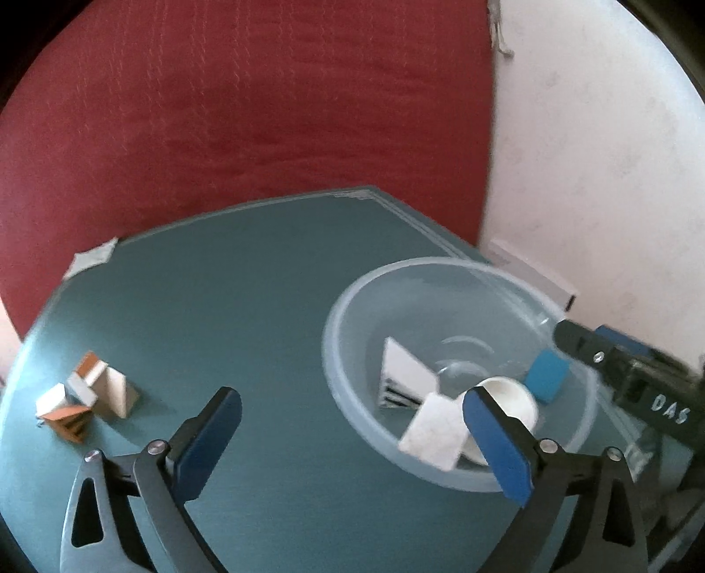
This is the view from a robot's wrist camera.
What's farther from the viewpoint: the spot at <247, 102> or the table at <247, 273>?
Answer: spot at <247, 102>
Camera-to-blue block at <547, 375> range? (Unit: m) Number only.
Answer: 0.184
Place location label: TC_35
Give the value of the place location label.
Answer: The place location label is TC_35.
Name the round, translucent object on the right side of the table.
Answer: It is a bowl.
need distance the blue block at <547, 375> to the spot at <511, 392>
(Unit: m) Number only.
Answer: 0.048
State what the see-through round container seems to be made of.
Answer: It seems to be made of plastic.
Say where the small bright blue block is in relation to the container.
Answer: The blue block is inside the container.
